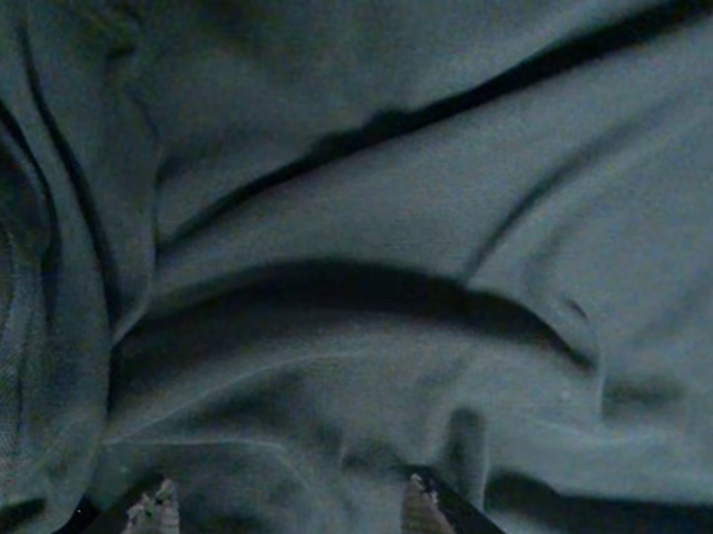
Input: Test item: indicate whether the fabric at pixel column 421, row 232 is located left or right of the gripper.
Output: right
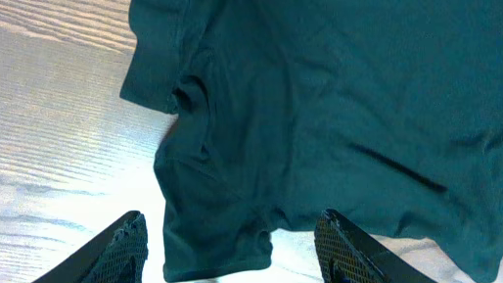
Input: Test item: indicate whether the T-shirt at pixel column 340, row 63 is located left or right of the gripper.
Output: right
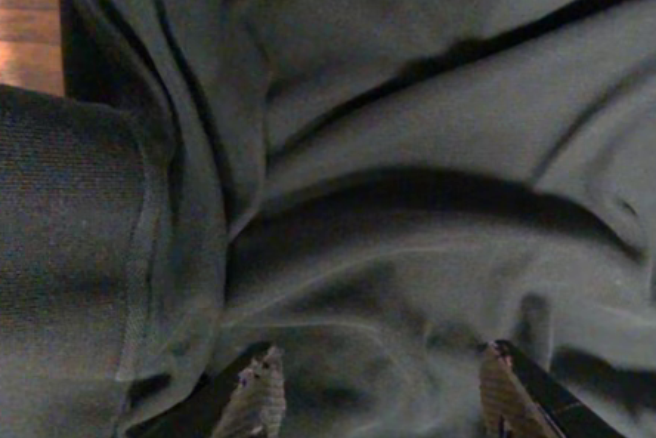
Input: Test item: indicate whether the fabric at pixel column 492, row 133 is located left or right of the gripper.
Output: right
